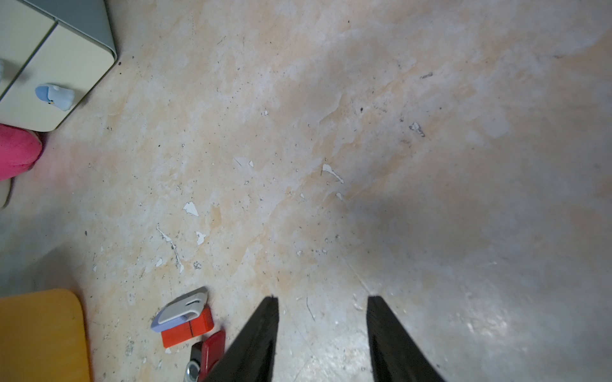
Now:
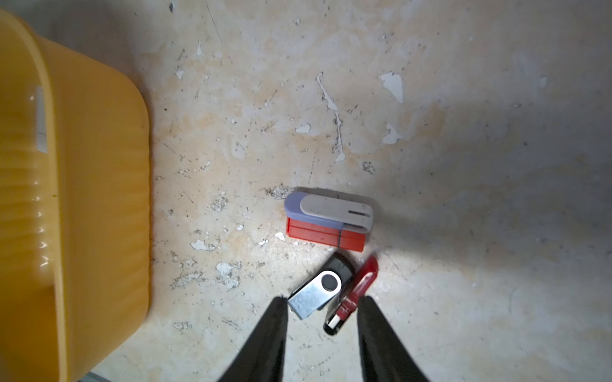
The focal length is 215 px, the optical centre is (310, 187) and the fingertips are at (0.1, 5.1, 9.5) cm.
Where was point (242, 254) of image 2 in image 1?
out of view
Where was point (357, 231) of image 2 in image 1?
[199, 316]
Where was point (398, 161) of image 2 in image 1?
[209, 251]
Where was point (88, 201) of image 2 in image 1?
out of view
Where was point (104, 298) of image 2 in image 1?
out of view
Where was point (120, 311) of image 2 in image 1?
out of view
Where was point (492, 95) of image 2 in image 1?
[234, 184]
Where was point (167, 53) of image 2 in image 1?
[87, 260]
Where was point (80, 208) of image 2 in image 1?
out of view
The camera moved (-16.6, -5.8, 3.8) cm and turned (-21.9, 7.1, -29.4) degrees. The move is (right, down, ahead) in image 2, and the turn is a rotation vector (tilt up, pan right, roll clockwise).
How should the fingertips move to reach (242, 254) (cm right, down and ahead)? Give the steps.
Match in image 1: out of view, so can't triangulate
Depth by eye ≈ 17.2 cm
Right of the camera ≈ -5.5 cm
Down from the camera ≈ 5.0 cm
Offset = (right, down, depth) - fingertips = (-5.5, 5.0, 17.2) - (0.1, 5.1, 9.5) = (-5.6, -0.1, 7.7) cm
If I closed now, would that point be between the fingertips? no
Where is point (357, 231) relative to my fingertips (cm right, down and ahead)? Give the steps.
Match in image 1: (199, 316)
Lens distortion: small
Without the rotation = (199, 316) rotated by (21.9, -7.1, 29.4) degrees = (146, 157)
Parallax in x = 146 - 357 = -211 px
Pixels from centre = 146 - 310 = -164 px
Depth = (focal length × move right - pixels from centre × move ahead) / parallax = (215 × (-16.6) - (-164) × 3.8) / (-211) = (-3569 - (-623.2)) / (-211) = -2945.8 / (-211) = 14.0 cm
Right of the camera ≈ 3.0 cm
Down from the camera ≈ 2.7 cm
Offset = (right, down, depth) - fingertips = (3.0, 2.7, 14.0) - (0.1, 5.1, 9.5) = (2.9, -2.4, 4.5) cm
If I closed now, would that point be between the fingertips? no
